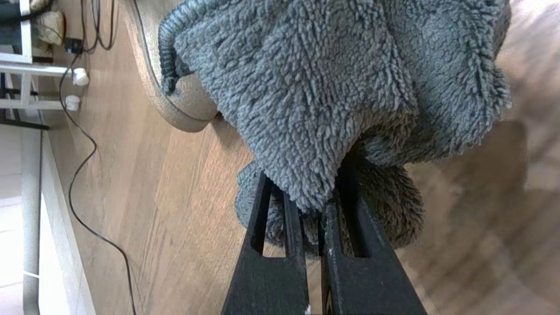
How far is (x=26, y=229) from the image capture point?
2114 mm

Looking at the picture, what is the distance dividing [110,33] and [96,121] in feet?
0.926

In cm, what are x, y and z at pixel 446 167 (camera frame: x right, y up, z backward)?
(13.5, -0.9, -27.9)

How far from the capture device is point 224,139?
51.7cm

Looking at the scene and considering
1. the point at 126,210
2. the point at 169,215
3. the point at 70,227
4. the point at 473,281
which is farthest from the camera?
the point at 70,227

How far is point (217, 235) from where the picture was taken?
55.3cm

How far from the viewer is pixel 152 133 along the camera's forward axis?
71.7cm

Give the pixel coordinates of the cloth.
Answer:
(339, 85)

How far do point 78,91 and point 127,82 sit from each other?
19.10 inches

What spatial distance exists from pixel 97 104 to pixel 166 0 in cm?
84.3

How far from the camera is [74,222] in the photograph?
134.8cm

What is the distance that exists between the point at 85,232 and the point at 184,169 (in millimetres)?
829

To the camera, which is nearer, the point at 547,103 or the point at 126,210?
the point at 547,103

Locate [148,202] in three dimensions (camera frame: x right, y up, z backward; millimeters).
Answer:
(-292, -100, -758)

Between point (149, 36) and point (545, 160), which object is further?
point (149, 36)

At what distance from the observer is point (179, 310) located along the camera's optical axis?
67.4 cm

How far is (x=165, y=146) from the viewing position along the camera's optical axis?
67.8 cm

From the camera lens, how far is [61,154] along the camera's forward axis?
1469mm
